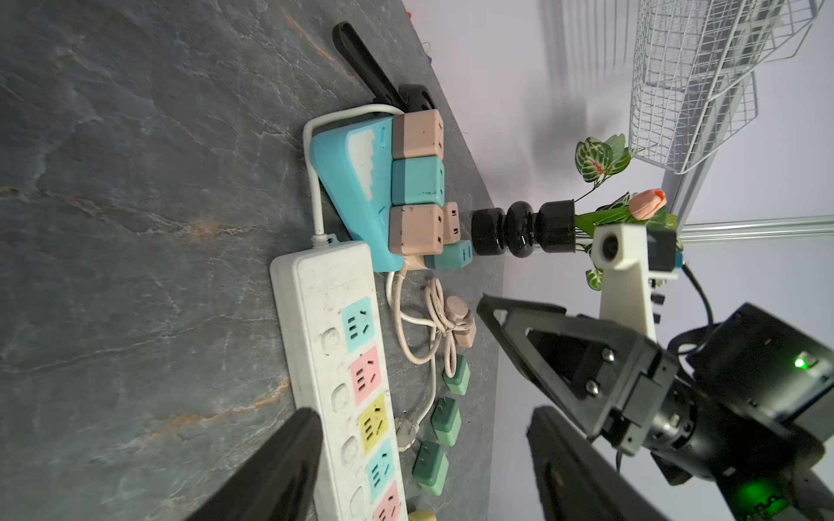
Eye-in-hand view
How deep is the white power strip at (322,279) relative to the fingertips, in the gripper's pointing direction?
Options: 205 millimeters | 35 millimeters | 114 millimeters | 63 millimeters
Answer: 114 millimeters
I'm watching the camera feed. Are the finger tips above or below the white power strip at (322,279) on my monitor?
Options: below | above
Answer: below
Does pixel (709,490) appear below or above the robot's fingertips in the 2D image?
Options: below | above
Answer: below
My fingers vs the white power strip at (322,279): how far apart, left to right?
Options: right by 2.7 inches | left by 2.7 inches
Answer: left by 2.7 inches
